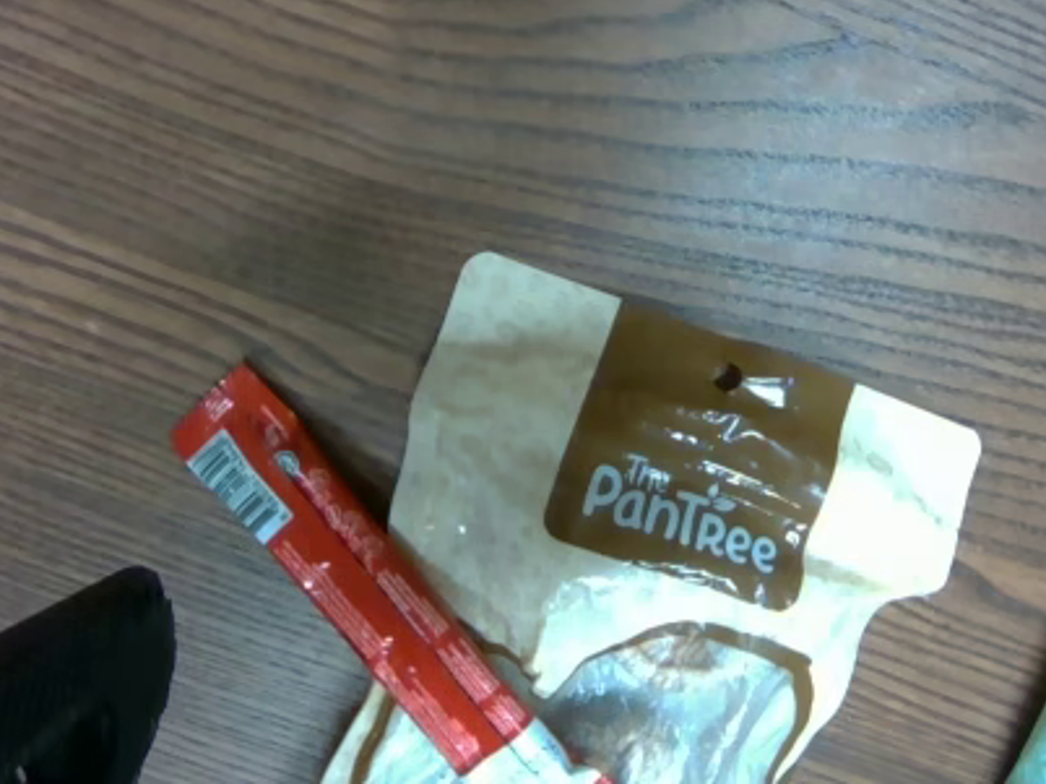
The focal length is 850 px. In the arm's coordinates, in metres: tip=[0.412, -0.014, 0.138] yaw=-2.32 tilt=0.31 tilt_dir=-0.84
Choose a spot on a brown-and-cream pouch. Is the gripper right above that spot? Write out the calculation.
Brown-and-cream pouch: pixel (672, 501)
Where the gripper would land: (586, 375)
Error right in the picture ≈ 0.022 m
Error up in the picture ≈ -0.031 m
Picture right, in the arm's axes = (cos(yaw), sin(yaw)) = (cos(-2.32), sin(-2.32)) = (-0.681, -0.732)
Picture up, in the arm's axes = (-sin(yaw), cos(yaw)) = (0.732, -0.681)
Move = error right × picture right + error up × picture up = 0.022 × (-0.681, -0.732) + (-0.031) × (0.732, -0.681) = (-0.038, 0.005) m
Target = tip + move = (0.412, -0.014) + (-0.038, 0.005) = (0.374, -0.009) m
Distance to move = √((-0.038)² + 0.005²) = 0.038 m
Lined up (within 0.02 m)? 0.038 ≥ 0.02, so no
